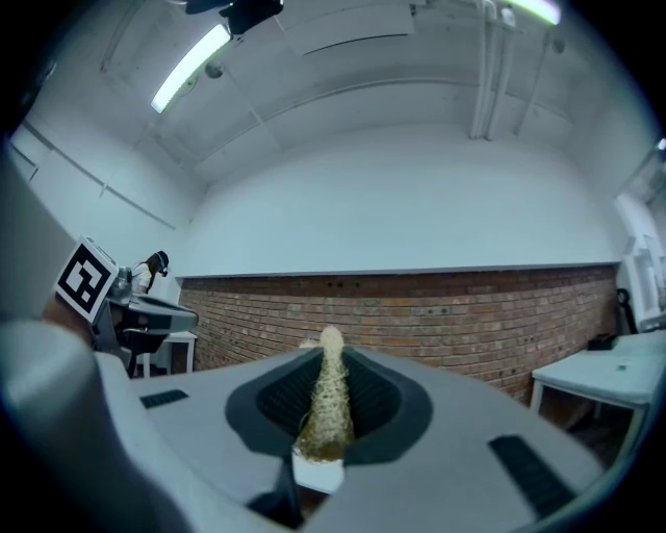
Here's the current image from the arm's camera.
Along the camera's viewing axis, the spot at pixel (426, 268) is 31 in out.
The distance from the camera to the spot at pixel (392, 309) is 35 in.
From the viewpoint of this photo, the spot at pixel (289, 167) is 58 in away.
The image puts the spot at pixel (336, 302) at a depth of 40 in.
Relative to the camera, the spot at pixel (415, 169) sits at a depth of 40 in.
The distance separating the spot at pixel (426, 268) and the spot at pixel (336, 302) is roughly 23 in.
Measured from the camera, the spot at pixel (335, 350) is 4 in away.
